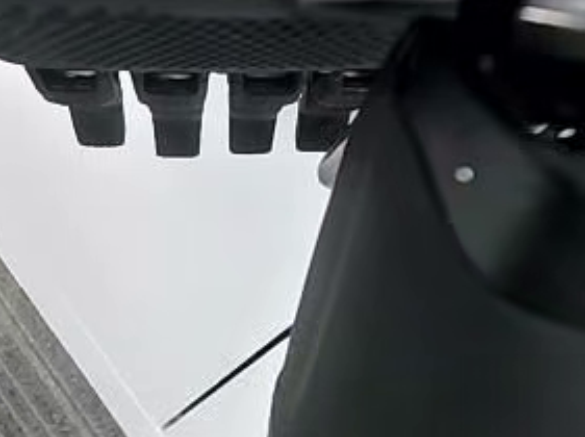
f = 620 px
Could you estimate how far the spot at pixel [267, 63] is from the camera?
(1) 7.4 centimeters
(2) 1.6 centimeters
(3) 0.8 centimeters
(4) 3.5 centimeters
(1) 7.4 centimeters
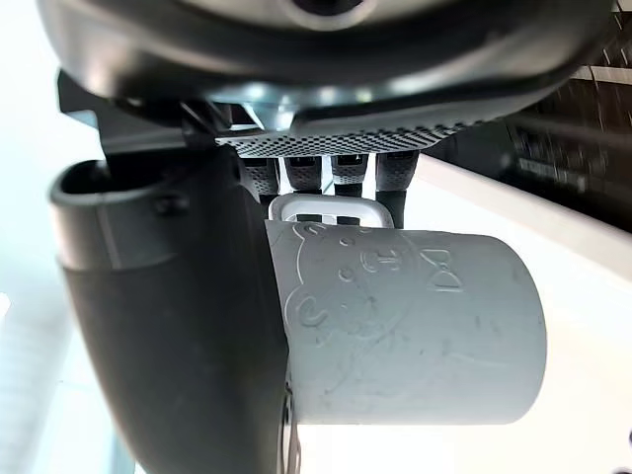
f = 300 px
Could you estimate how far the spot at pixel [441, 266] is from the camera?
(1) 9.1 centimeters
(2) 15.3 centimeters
(1) 9.1 centimeters
